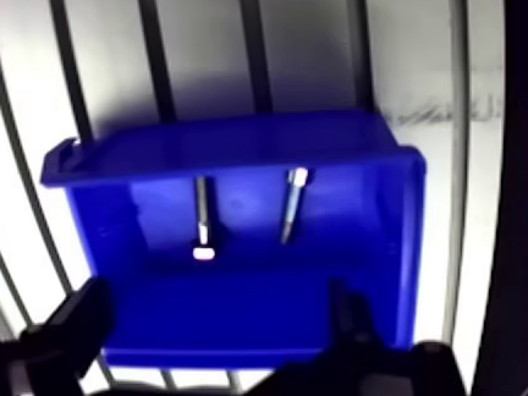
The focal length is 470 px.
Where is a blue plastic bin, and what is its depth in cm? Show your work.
Location: (230, 312)
Endpoints: (228, 120), (251, 366)
Span in the image = √((251 - 228)² + (366 - 120)²) = 247 px
True span ≈ 11.7 cm
Depth = focal length · true span / span in the image = 470 · 11.7 / 247 = 22.3 cm
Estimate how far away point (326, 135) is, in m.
0.191
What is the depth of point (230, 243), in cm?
26.0
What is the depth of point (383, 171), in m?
0.227
